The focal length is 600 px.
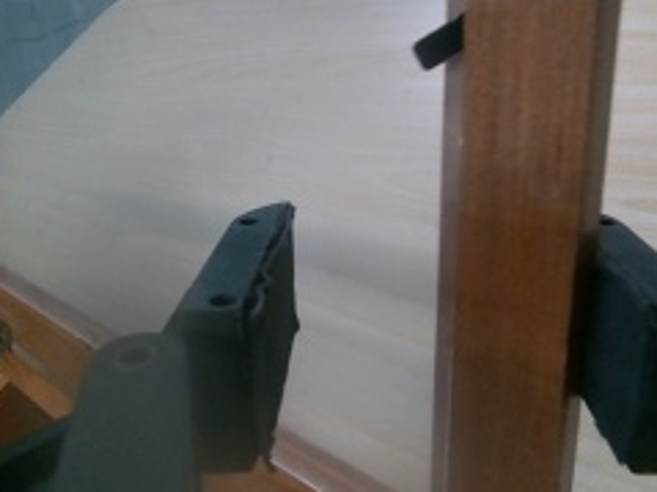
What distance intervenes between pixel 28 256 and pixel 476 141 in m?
0.190

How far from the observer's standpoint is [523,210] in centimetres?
7.3

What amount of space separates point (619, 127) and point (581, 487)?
13.6 cm

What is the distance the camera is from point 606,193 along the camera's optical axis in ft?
0.690

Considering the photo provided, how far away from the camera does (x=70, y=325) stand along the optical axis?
0.202m

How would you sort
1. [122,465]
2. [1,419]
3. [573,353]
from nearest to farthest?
1. [122,465]
2. [573,353]
3. [1,419]

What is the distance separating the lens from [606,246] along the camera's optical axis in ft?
0.268

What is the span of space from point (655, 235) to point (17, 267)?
0.733 ft

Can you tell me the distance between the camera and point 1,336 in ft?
0.760

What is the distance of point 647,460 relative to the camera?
0.238ft

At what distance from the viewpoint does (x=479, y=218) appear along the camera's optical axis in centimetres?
7.7

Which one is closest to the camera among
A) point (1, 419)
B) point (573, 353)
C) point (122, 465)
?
point (122, 465)

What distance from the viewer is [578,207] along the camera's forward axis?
2.73 inches

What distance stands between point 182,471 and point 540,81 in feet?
0.184

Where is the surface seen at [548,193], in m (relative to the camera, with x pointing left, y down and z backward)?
(-0.027, -0.006, -0.071)

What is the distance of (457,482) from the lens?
8.7 cm

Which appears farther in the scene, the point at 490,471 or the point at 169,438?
the point at 490,471

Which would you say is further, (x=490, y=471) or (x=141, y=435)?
(x=490, y=471)

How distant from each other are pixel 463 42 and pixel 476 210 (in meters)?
0.022

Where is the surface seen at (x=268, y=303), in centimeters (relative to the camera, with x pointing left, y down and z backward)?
(0.8, 0.8, -8.1)

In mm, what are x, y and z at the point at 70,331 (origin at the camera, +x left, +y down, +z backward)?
(82, 27, -199)

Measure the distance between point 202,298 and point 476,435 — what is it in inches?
1.67
